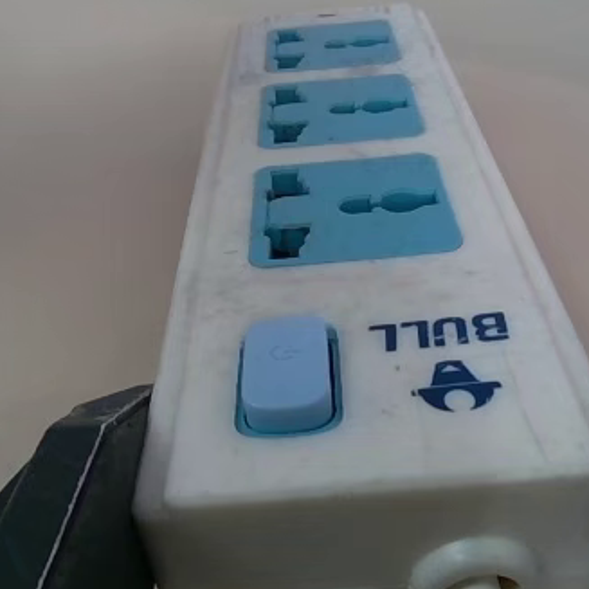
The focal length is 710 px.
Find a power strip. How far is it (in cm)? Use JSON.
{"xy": [382, 425], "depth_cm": 8.2}
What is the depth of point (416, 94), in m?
0.152
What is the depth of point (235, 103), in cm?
15.6
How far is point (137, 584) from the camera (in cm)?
7.8
